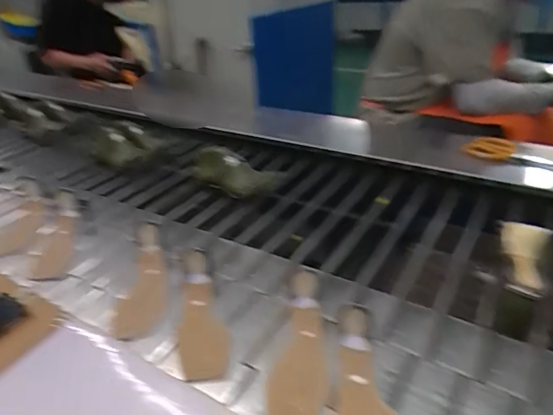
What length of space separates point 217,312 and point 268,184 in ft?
1.30

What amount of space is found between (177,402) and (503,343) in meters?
0.45

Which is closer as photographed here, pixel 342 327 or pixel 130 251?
pixel 342 327

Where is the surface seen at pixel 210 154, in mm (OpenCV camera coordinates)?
(-165, -132, 1012)

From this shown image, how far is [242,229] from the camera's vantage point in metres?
0.88

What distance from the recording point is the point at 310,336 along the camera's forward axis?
58.7 centimetres

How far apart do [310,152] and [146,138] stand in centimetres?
49.0

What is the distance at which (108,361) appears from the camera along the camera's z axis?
54.3 centimetres

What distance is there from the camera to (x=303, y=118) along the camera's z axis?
1.40m

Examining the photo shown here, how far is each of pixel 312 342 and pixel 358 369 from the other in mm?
76

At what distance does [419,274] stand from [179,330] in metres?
0.55

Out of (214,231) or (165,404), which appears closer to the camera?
(165,404)

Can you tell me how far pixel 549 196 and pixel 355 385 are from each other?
576 mm

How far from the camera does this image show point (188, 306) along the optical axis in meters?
0.67

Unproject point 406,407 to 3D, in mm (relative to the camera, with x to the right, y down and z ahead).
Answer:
(158, 243, 496)

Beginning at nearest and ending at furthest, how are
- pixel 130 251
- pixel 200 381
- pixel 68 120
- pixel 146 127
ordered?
pixel 200 381, pixel 130 251, pixel 146 127, pixel 68 120

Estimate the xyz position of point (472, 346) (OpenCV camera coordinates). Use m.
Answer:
(0.275, 0.196, 0.573)

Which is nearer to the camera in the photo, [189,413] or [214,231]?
[189,413]

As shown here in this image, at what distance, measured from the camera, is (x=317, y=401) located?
50.8 cm

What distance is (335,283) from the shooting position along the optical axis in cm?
69.2

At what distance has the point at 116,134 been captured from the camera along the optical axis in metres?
1.13

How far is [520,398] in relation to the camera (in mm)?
508

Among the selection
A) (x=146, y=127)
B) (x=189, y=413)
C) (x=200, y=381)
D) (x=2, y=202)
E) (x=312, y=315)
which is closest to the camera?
(x=189, y=413)
